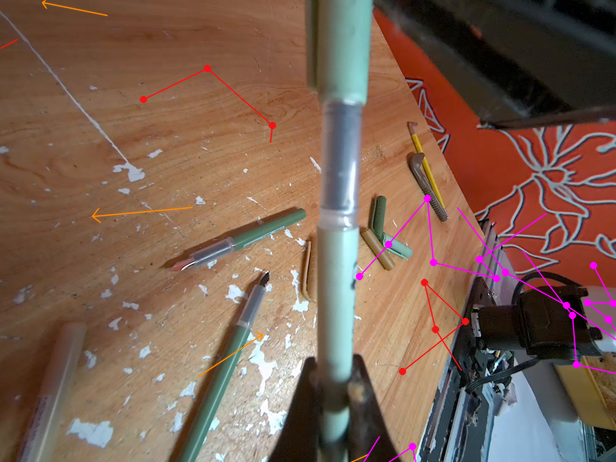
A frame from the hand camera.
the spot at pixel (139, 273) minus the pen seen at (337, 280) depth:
0.112 m
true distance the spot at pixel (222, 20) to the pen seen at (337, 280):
0.314 m
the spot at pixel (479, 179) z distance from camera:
0.597 m
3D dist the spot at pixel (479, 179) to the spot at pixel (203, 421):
0.683 m
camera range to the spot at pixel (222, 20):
0.271 m
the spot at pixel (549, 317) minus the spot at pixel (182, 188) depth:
0.111 m
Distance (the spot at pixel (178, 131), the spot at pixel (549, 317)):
0.466 m
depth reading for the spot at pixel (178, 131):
0.214 m
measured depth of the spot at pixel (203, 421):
0.168 m
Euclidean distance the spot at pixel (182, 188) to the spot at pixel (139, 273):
0.064 m
